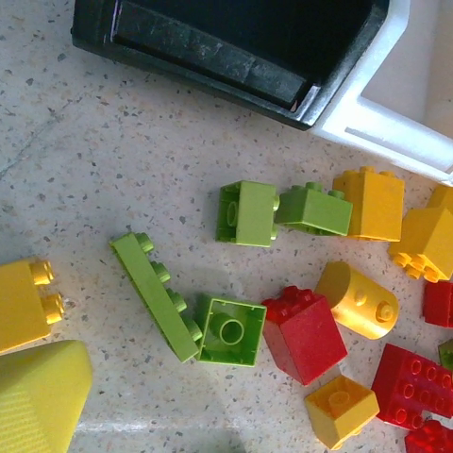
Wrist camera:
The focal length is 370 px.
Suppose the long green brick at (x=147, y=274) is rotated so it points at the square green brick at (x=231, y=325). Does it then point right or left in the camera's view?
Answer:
right
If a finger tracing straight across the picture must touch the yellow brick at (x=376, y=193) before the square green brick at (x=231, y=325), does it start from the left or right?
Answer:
right
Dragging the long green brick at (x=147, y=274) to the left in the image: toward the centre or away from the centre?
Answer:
away from the centre
